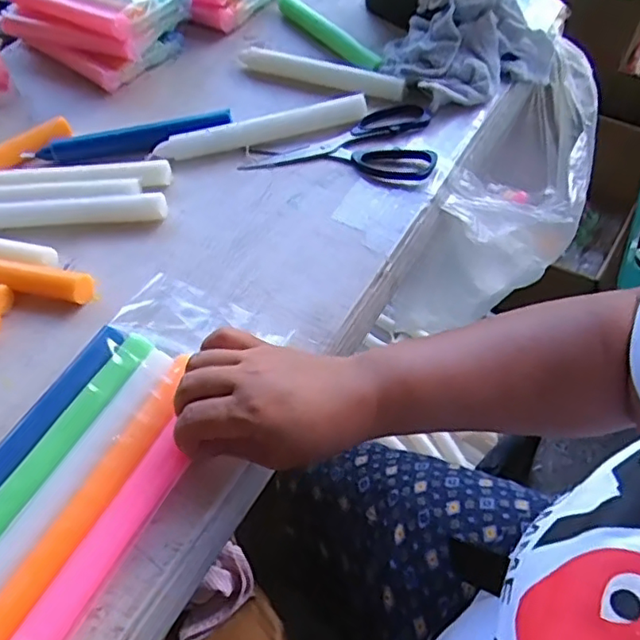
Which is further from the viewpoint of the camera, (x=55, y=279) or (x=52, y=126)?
(x=52, y=126)

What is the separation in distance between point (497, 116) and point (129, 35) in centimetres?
38.8

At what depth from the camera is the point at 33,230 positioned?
21.17 inches

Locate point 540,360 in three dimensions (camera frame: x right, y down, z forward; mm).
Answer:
(133, 25, 359)

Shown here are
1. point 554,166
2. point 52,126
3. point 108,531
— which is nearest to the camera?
point 108,531

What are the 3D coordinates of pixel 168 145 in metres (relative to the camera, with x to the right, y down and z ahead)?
(-0.146, -0.168, 0.573)

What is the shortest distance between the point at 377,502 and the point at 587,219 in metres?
0.978

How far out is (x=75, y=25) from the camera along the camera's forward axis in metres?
0.663

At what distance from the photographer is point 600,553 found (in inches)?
9.08

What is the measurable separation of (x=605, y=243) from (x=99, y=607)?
1.201 m

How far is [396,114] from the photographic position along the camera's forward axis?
1.867ft

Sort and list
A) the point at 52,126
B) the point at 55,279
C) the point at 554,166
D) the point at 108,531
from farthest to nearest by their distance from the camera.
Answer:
the point at 554,166, the point at 52,126, the point at 55,279, the point at 108,531

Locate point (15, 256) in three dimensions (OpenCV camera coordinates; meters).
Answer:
(-0.250, -0.052, 0.491)

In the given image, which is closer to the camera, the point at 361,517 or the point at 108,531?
the point at 108,531

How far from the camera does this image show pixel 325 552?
54.9cm

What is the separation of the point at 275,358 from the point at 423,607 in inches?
9.55

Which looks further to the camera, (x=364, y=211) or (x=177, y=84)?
(x=177, y=84)

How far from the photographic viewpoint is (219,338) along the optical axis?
37.1cm

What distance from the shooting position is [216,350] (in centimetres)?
36.2

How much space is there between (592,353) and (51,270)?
40.4 cm

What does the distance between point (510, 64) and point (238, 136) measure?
28.5cm

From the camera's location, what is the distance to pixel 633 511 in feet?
0.763

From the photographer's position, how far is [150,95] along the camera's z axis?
693 mm
